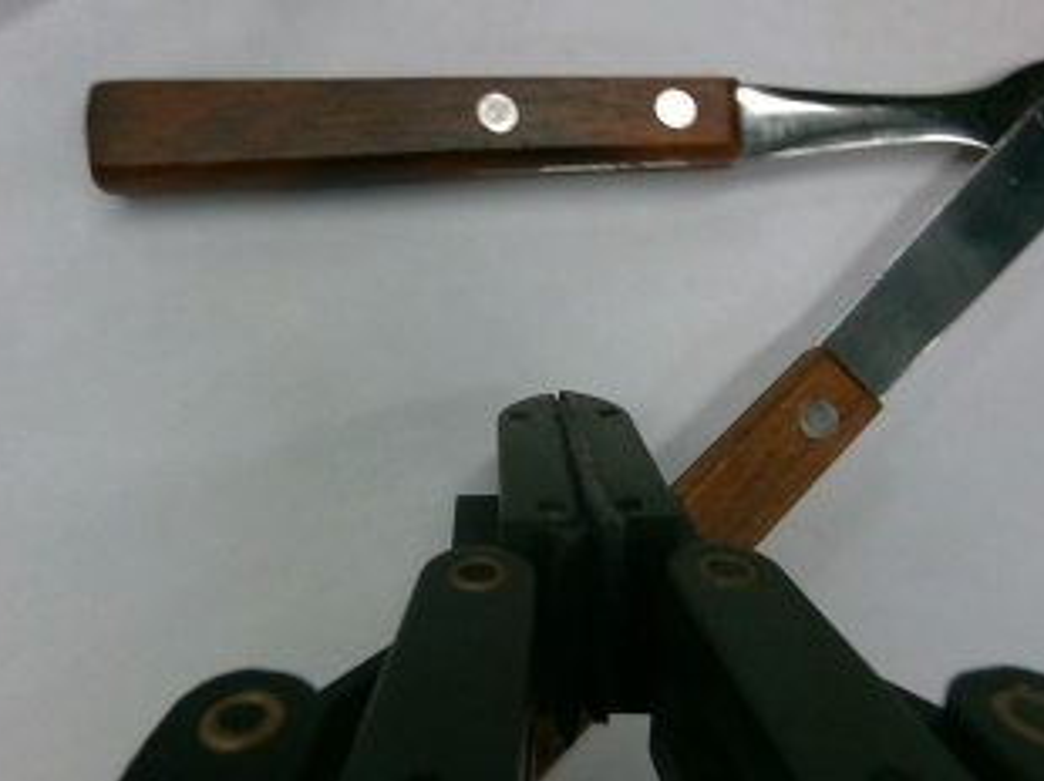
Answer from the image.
**Suppose I flip the picture like a mirror. Where does the riveted wooden knife handle near (772, 452) land relative to the brown riveted wooden handle near (183, 136): left or right?**
left

**If the image were flipped vertically, which would be further left, the riveted wooden knife handle near (772, 452) or the brown riveted wooden handle near (183, 136)?**
the brown riveted wooden handle

